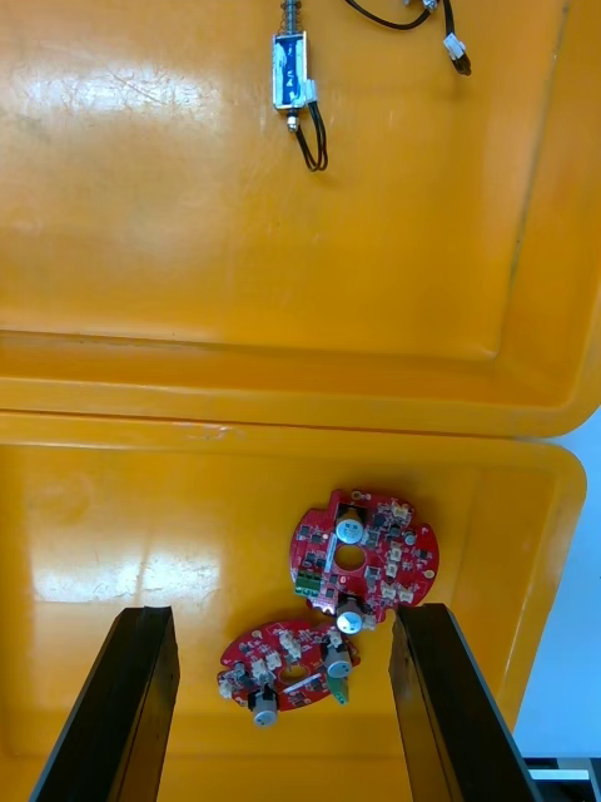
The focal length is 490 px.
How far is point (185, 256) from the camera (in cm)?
25.5
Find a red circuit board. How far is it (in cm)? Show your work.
Location: (393, 535)
Opposite edges: (296, 532), (432, 581)
Apparent span = sqrt((432 - 296)**2 + (581 - 532)**2) = 145 px
Real span ~ 9.0 cm
Distance = focal length * real span / apparent span = 490 * 9.0 / 145 = 30.4 cm
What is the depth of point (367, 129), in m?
0.241
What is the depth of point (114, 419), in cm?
21.2
